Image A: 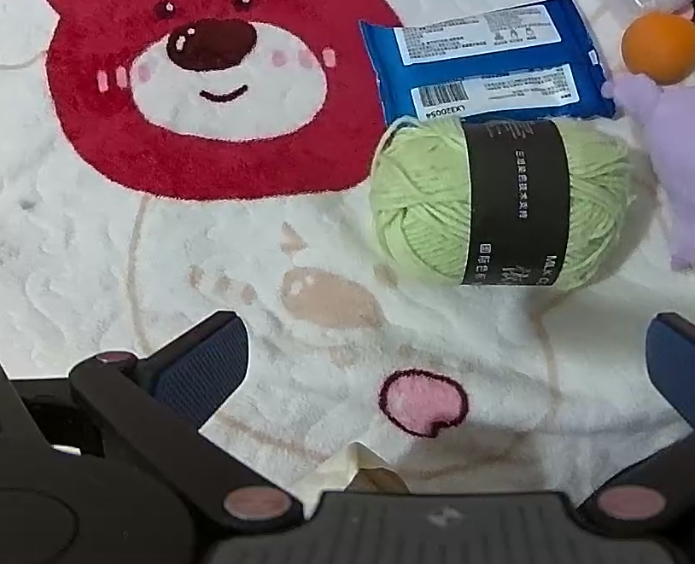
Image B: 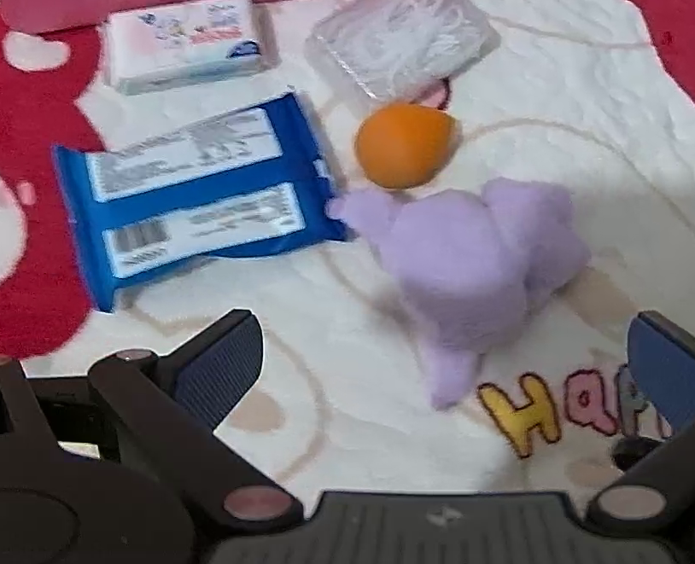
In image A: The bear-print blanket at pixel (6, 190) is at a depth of 13.5 inches.
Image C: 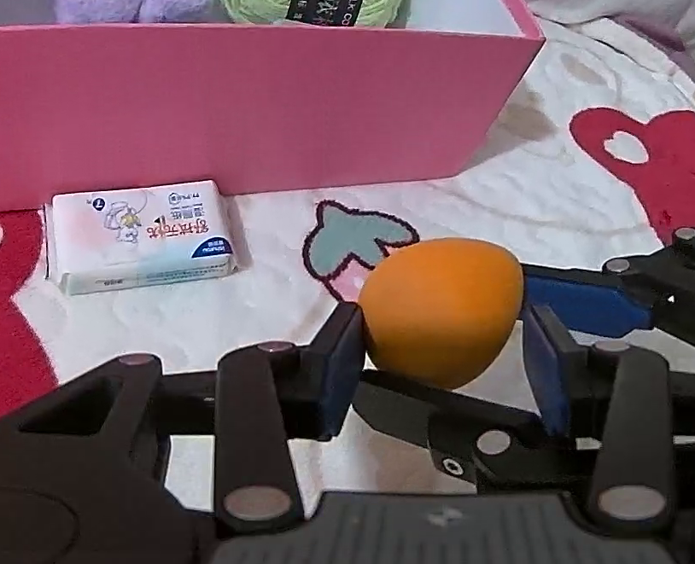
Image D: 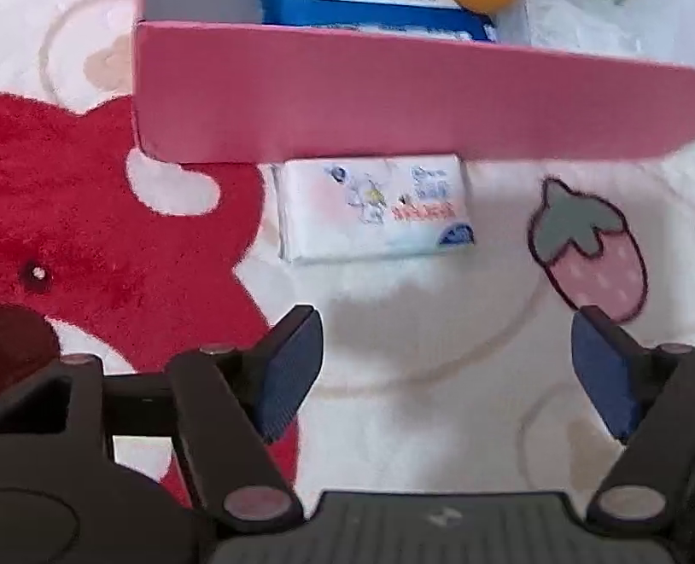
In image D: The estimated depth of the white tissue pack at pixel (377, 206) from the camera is 10.4 inches.
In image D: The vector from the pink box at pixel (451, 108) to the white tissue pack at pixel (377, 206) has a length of 2.1 inches.
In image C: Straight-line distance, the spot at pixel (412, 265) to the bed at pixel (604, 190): 10.7 inches.
